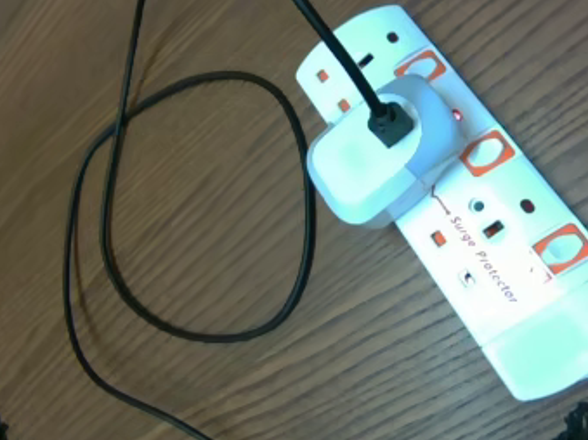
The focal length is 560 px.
1. How far off is the surface at (358, 200) from whoever took this picture? (in cm)
25.2cm
2. Quick sanity check: the white adapter seen at (378, 160) more than 42cm out from the camera?
no
3. In this picture, how far from the camera is the surface at (580, 82)? (in cm)
26.9cm
4. Which has the larger distance to the camera, the surface at (465, 354) or the surface at (139, 238)?
the surface at (139, 238)
5. Taking depth into account, what's the distance between the surface at (519, 284) and the white adapter seen at (378, 160)? (in cm)
8.2cm
